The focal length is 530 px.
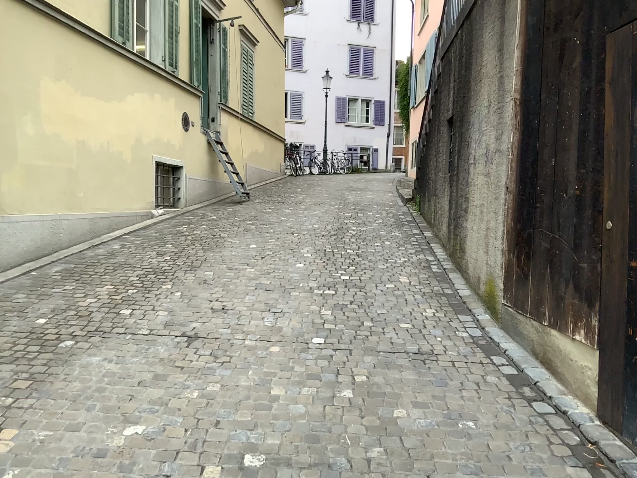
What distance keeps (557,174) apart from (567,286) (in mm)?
725

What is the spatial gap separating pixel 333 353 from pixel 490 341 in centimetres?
134

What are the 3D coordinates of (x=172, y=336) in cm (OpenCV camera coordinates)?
(-106, 73, 397)

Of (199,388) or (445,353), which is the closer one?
(199,388)

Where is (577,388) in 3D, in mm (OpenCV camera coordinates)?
(1566, 884, 3148)

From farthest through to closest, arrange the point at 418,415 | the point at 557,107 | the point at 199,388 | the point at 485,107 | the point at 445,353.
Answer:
the point at 485,107 > the point at 445,353 > the point at 557,107 > the point at 199,388 > the point at 418,415

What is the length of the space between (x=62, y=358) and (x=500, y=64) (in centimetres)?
408

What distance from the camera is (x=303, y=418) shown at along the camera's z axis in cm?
289

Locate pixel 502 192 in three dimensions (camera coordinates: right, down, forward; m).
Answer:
(1.55, -0.39, 4.33)

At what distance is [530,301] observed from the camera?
3.79 metres

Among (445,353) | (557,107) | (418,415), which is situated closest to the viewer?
(418,415)

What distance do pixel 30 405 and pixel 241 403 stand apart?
3.71 feet

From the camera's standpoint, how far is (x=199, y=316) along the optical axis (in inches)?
173

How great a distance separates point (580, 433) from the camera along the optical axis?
113 inches

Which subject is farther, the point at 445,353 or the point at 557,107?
the point at 445,353

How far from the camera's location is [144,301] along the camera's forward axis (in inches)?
185

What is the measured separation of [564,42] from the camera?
336cm

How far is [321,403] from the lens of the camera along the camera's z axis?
3.07m

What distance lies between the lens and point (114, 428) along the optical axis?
272 cm

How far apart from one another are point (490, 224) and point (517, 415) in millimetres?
2047

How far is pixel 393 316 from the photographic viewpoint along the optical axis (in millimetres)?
4645

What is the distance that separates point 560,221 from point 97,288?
12.9 feet
